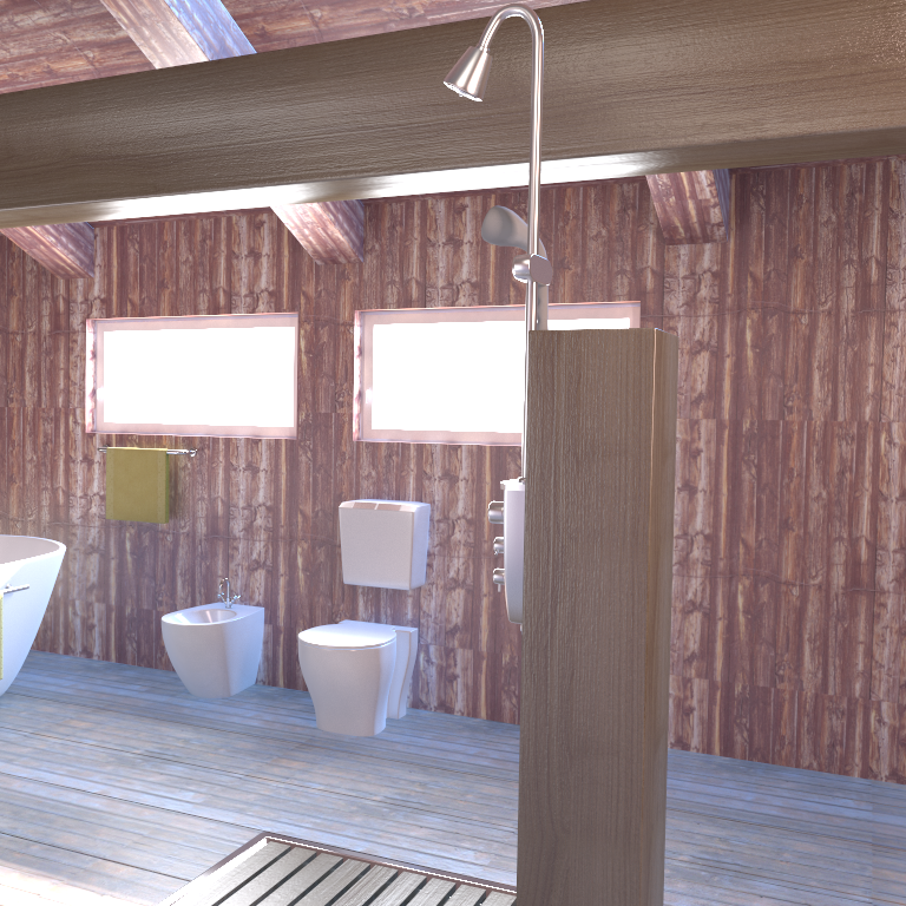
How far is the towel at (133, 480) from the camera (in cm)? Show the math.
Opposite edges: (136, 447), (136, 521)
Real size ≈ 36.0 cm
Size in pixels = 521 − 447 = 74 px
Focal length ≈ 1050 px
Distance = focal length × real size ÷ size in pixels = 1050 × 36.0 ÷ 74 = 510.8 cm
